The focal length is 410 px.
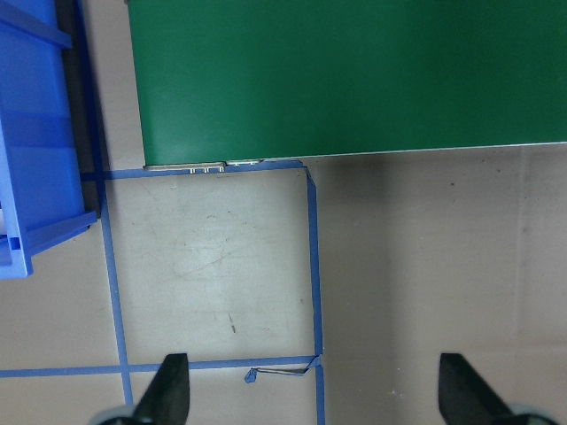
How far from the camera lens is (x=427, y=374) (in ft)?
1.660

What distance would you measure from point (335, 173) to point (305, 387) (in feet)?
0.872

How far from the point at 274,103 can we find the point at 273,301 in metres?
0.234

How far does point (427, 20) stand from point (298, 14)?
117mm

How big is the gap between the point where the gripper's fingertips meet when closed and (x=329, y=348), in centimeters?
35.8

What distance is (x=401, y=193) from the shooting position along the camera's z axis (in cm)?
46.8

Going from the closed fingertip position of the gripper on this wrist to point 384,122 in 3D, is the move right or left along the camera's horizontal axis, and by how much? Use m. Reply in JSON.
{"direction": "right", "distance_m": 0.079}

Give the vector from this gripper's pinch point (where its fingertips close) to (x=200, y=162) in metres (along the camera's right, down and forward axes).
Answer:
(-0.093, -0.107, 0.231)

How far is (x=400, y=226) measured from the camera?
475 millimetres

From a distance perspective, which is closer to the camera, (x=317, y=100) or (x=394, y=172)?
(x=317, y=100)

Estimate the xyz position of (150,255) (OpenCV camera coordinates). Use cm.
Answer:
(-15.9, 4.8, 48.1)

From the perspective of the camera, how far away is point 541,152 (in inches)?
18.15

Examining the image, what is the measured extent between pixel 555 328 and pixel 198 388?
44.2 centimetres

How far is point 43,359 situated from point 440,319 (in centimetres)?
48.6

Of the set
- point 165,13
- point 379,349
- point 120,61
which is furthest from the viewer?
point 379,349

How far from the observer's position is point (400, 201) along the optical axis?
0.470 m

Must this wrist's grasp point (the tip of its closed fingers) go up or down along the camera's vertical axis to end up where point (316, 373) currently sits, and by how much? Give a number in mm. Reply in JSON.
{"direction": "down", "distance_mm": 138}

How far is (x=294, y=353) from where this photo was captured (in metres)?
0.501

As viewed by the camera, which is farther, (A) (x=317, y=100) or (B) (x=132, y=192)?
(B) (x=132, y=192)

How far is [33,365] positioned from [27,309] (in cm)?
7.3

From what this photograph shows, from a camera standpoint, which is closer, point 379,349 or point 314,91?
point 314,91

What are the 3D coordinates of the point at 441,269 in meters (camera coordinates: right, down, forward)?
(0.183, 0.065, 0.484)

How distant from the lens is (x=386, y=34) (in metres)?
0.372

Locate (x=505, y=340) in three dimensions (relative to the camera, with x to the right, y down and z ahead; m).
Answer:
(0.267, 0.154, 0.499)

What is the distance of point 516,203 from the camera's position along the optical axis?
0.471 m

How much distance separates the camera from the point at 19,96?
363mm

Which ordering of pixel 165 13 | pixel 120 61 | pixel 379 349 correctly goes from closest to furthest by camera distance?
pixel 165 13
pixel 120 61
pixel 379 349
